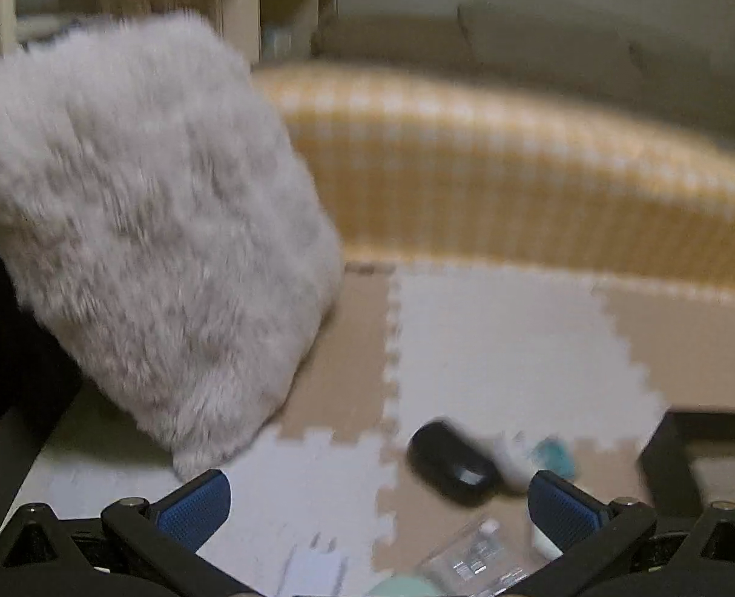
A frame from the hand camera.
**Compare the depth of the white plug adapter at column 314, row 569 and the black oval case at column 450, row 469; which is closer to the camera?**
Of the white plug adapter at column 314, row 569 and the black oval case at column 450, row 469, the camera is closer to the white plug adapter.

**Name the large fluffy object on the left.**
a cushion

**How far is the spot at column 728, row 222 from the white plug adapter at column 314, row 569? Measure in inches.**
Between the spot at column 728, row 222 and the white plug adapter at column 314, row 569, the distance is 27 inches.

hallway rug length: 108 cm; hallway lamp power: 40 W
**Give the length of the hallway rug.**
108 cm

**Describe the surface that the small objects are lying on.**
beige and white interlocking foam mats

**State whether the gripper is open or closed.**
open

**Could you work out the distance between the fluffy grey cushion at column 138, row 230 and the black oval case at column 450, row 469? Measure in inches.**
Taking depth into account, the fluffy grey cushion at column 138, row 230 and the black oval case at column 450, row 469 are 11 inches apart.

